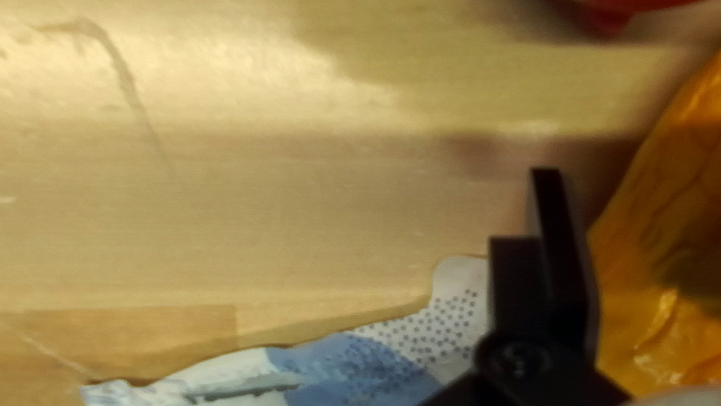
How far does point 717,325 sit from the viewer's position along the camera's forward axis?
0.467ft

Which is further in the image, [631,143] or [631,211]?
[631,143]

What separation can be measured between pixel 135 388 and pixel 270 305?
3.5 cm

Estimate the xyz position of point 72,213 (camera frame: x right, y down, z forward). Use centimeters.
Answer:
(-5.7, 0.2, 17.5)

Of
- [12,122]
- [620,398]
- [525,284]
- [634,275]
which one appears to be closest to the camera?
[620,398]

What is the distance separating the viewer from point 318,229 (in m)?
0.179

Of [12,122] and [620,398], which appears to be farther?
[12,122]

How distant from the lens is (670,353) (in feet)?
0.475

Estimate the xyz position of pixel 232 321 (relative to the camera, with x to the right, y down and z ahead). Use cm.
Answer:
(-2.8, 2.6, 19.0)

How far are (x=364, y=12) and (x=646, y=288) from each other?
7.3 cm

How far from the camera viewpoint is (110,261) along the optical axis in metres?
0.181

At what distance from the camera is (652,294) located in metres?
0.144

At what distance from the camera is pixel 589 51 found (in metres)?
0.162

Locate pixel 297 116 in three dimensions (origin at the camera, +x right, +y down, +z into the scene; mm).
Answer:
(-12, -17, 167)

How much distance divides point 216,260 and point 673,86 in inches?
4.07

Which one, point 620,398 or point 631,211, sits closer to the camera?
point 620,398

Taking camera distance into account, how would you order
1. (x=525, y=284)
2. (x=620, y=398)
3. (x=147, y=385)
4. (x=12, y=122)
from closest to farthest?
(x=620, y=398)
(x=525, y=284)
(x=12, y=122)
(x=147, y=385)

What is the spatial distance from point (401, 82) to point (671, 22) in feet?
0.182

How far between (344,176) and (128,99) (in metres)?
0.044

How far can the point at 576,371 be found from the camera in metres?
0.098

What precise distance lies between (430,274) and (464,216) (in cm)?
1.6

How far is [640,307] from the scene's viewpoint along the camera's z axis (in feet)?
0.477

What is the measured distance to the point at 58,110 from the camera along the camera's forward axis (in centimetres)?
16.5
